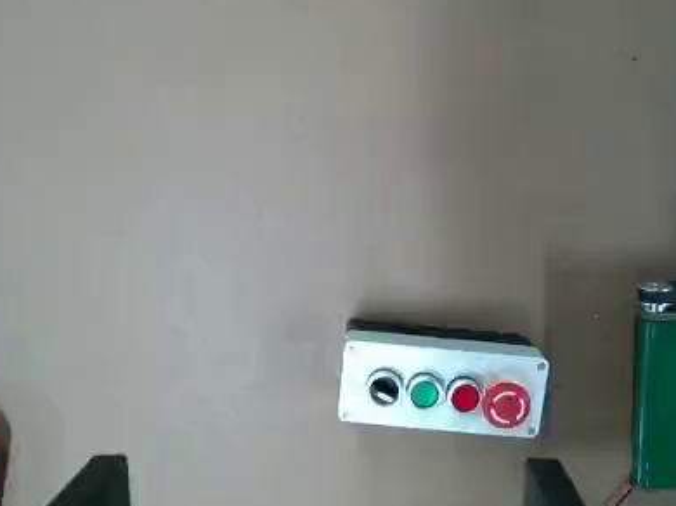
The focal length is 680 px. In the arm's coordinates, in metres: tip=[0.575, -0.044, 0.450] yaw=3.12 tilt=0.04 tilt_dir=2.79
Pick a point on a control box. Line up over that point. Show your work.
Control box: pixel (442, 390)
Spot straight below the gripper: (348, 237)
Error right in the image ≈ 0.076 m
Error up in the image ≈ -0.118 m
Image right, in the arm's axes = (cos(yaw), sin(yaw)) = (cos(3.12), sin(3.12)) = (-1.000, 0.022)
Image up, in the arm's axes = (-sin(yaw), cos(yaw)) = (-0.022, -1.000)
Move = error right · image right + error up · image up = 0.076 · (-1.000, 0.022) + (-0.118) · (-0.022, -1.000) = (-0.073, 0.120) m
Target = tip + move = (0.575, -0.044) + (-0.073, 0.120) = (0.502, 0.076) m
Distance to move = √((-0.073)² + 0.120²) = 0.140 m
Already lined up (within 0.02 m)? 0.140 ≥ 0.02, so no
